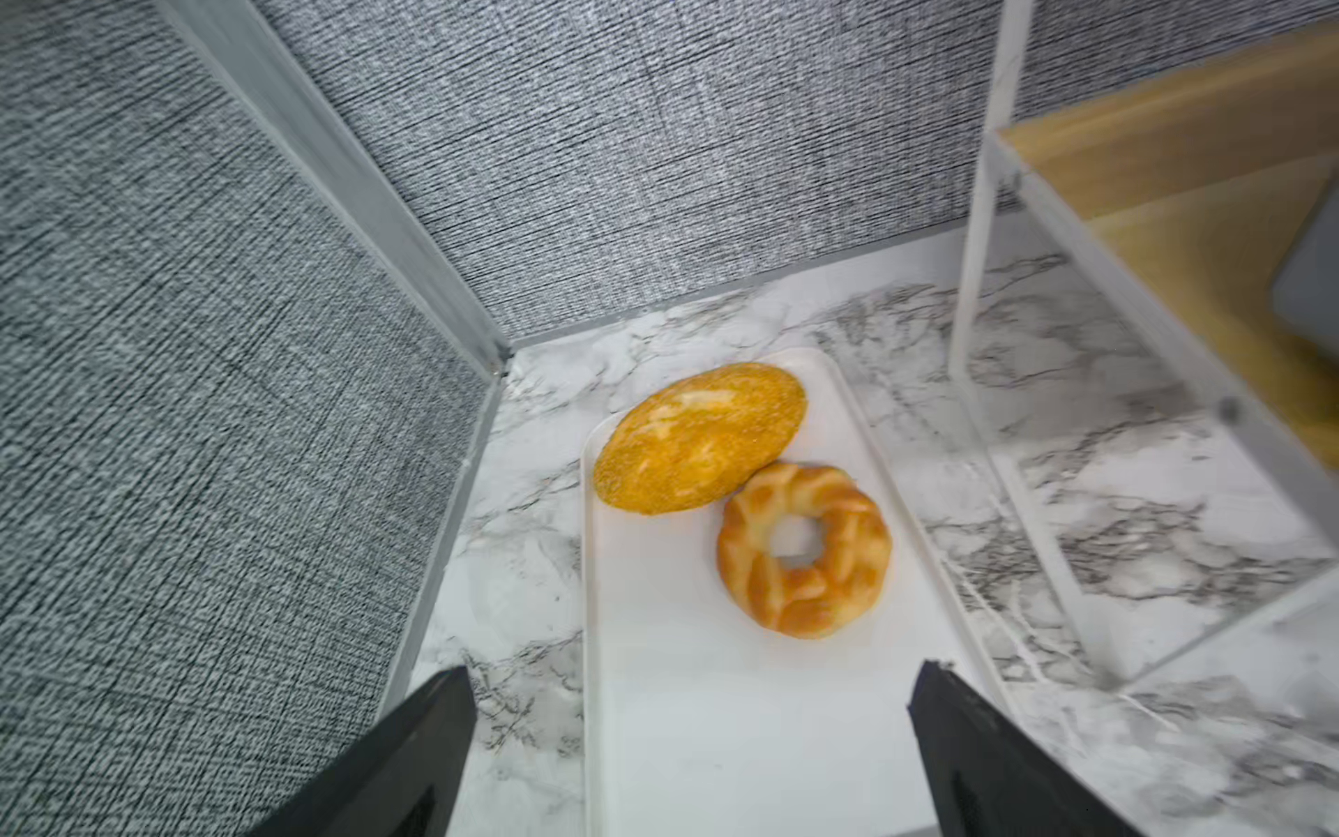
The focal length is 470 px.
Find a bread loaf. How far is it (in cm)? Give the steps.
Position in the image: (699, 439)
Endpoints: (598, 497), (800, 383)
Size in pixels = √((800 - 598)² + (497 - 383)²) = 232 px
Physical size ≈ 16.0 cm
Depth = focal length × physical size / size in pixels = 470 × 16.0 / 232 = 32.4 cm
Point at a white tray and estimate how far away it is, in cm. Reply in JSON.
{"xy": [688, 724], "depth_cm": 25.5}
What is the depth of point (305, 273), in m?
0.42
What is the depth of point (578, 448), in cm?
40.2
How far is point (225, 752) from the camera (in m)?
0.33
